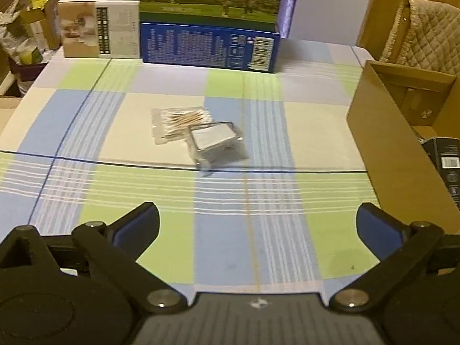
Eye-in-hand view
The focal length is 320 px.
Does the blue box at pixel (x=175, y=44) have to move farther from or closer to the camera to get to the brown box at pixel (x=397, y=182)? Format: JSON Answer: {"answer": "closer"}
In which horizontal direction must the brown box at pixel (x=397, y=182) be translated to be centred in the frame? Format: JSON Answer: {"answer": "left"}
Looking at this image, is the blue box at pixel (x=175, y=44) placed to the right or the left of the brown box at pixel (x=397, y=182)? Format: JSON Answer: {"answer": "left"}
To reach the blue box at pixel (x=175, y=44) in this image, which way should the brown box at pixel (x=397, y=182) go vertically? Format: JSON Answer: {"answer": "up"}
